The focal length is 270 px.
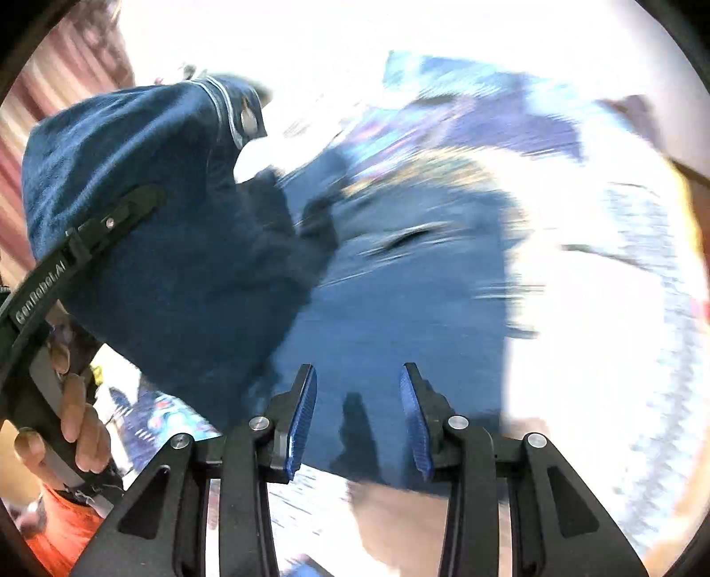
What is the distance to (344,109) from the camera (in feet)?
1.443

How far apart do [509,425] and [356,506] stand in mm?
116

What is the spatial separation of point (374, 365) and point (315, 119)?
1.619ft

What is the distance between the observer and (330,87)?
474 millimetres

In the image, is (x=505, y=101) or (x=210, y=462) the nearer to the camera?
(x=210, y=462)

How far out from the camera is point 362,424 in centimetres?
17.7

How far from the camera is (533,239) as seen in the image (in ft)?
0.595

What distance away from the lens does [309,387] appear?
3.96 inches

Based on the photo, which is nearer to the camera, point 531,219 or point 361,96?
point 531,219

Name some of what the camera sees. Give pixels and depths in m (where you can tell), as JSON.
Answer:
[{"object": "metal button", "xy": [249, 120]}, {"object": "orange sleeve", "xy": [58, 537]}, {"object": "blue denim jacket", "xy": [400, 311], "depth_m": 0.205}]

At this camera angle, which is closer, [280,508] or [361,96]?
[280,508]

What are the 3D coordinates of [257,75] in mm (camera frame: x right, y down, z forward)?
(-582, -1297, 1096)

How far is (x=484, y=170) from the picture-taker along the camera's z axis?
0.699 ft

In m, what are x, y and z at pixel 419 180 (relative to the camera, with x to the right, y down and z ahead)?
(0.060, -0.117, 0.247)

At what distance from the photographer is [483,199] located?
20.8 centimetres

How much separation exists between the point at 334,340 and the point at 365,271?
2.59 inches

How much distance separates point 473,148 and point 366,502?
0.325 metres

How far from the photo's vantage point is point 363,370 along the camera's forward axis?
0.195 m
